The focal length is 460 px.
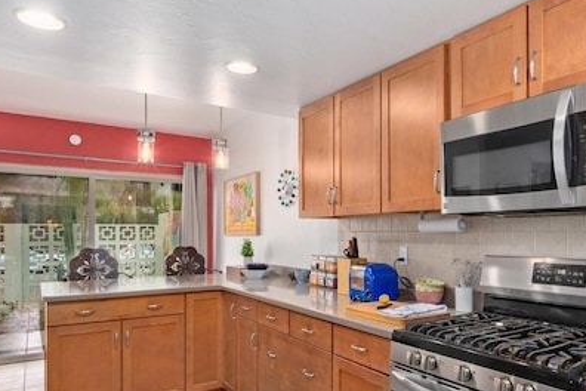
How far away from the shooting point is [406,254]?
2.61m

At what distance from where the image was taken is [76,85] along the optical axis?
162 inches

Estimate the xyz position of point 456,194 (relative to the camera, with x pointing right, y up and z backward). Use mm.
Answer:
(706, 3, -1903)

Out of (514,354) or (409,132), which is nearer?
(514,354)

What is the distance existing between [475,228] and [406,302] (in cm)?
53

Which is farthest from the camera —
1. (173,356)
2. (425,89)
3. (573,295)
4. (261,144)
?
(261,144)

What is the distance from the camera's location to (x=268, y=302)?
278cm

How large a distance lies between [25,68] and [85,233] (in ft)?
9.92

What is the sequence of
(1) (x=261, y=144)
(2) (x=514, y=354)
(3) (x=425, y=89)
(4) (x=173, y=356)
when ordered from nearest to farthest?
(2) (x=514, y=354) < (3) (x=425, y=89) < (4) (x=173, y=356) < (1) (x=261, y=144)

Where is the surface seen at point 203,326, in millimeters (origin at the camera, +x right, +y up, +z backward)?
(-643, -976, -3495)

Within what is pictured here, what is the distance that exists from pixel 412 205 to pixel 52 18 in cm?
174

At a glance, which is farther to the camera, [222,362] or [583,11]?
[222,362]

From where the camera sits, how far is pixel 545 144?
60.3 inches

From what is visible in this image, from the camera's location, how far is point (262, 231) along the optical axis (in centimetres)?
459

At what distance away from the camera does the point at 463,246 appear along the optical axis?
223 centimetres

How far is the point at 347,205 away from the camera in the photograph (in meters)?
2.74

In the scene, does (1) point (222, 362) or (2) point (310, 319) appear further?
(1) point (222, 362)

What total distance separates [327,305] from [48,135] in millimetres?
4049

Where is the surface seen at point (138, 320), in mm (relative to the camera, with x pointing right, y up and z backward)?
(-1030, -860, -3286)

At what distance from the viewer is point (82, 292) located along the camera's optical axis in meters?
3.23

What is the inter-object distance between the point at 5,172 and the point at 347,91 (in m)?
3.96

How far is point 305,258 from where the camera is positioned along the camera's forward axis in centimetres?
377

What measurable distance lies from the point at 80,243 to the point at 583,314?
511 centimetres
